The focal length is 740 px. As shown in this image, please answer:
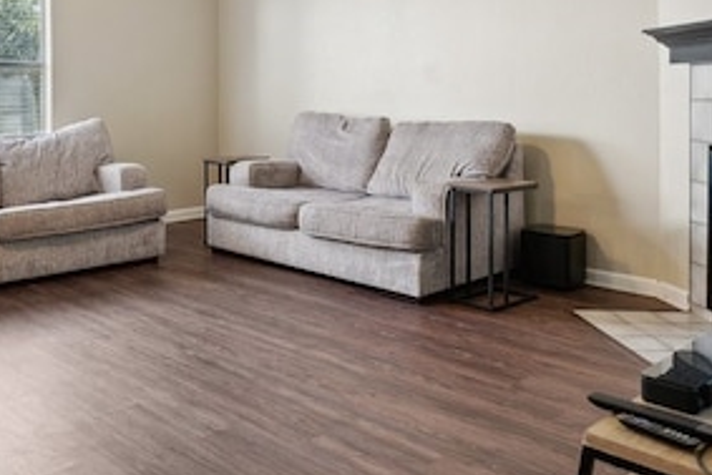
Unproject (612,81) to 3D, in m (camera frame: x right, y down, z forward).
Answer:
(1.46, -0.95, 4.68)

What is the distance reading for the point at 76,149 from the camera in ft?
16.2

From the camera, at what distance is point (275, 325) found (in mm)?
3762

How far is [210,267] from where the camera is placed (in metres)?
4.90

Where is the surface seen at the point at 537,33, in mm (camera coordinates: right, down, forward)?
(1118, -1317, 4902)

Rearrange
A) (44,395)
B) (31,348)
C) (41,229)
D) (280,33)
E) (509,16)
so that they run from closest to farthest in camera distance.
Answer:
(44,395)
(31,348)
(41,229)
(509,16)
(280,33)

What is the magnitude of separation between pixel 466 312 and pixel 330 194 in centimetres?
146

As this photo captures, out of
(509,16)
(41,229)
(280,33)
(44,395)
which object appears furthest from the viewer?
(280,33)

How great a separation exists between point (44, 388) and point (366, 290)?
2.15 metres

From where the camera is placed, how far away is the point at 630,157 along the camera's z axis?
15.3 feet

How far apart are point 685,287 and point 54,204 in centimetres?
359

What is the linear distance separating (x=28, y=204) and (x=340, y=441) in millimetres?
2984

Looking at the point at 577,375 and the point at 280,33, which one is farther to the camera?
the point at 280,33

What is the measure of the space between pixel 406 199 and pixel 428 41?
1.23 meters

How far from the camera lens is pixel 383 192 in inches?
203

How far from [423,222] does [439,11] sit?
1860 millimetres

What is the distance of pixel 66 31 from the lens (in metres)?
5.32

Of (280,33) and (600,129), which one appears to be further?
(280,33)

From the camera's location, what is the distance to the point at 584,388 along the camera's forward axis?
3207mm

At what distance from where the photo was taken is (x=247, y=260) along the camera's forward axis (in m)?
5.14

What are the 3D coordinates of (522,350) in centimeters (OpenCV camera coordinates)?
(69, 47, 363)

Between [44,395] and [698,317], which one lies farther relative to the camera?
[698,317]

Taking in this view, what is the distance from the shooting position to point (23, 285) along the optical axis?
426 centimetres
